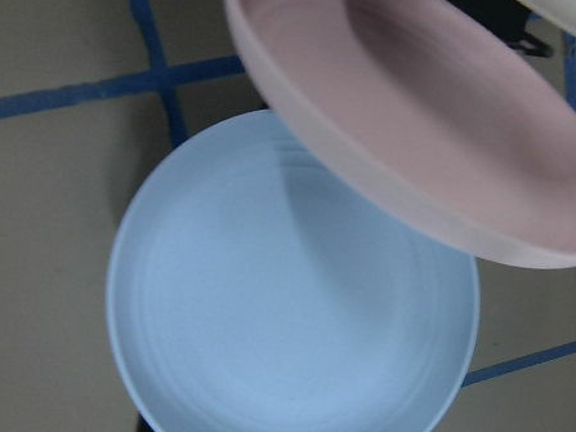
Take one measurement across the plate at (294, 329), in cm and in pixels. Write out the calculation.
Actual size ≈ 20.0 cm
Edges: (127, 212), (428, 430)
Apparent size = √((428 − 127)² + (430 − 212)²) = 372 px
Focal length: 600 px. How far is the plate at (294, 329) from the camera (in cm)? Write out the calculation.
Distance from the camera = focal length × actual size ÷ apparent size = 600 × 20.0 ÷ 372 = 32.3 cm
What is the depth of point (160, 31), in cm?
31.1
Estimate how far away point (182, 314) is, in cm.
31.7
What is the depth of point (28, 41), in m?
0.298
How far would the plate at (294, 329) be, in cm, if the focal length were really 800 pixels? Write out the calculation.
Distance from the camera = focal length × actual size ÷ apparent size = 800 × 20.0 ÷ 372 = 43.0 cm
